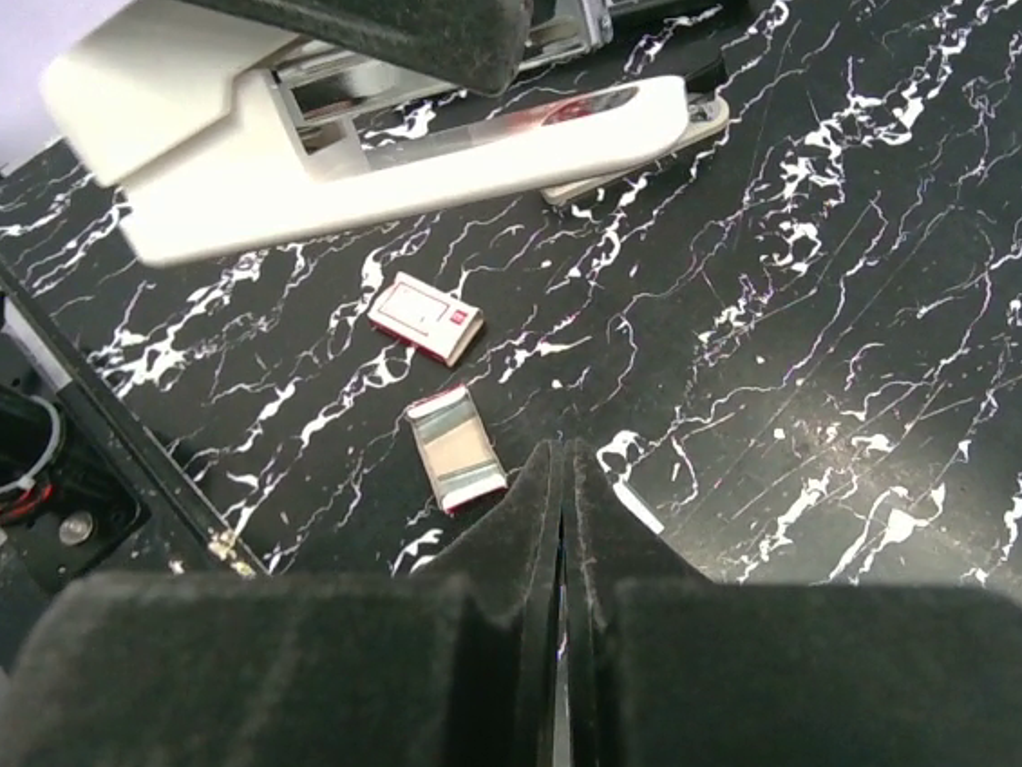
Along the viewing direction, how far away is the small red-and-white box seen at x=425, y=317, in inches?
18.1 in
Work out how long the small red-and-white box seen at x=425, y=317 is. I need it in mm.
70 mm
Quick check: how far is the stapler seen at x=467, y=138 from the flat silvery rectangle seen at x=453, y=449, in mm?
318 mm
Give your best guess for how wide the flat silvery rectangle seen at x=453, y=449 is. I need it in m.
0.041 m
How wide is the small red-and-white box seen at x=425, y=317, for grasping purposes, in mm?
39 mm
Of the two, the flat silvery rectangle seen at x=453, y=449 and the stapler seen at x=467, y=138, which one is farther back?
the flat silvery rectangle
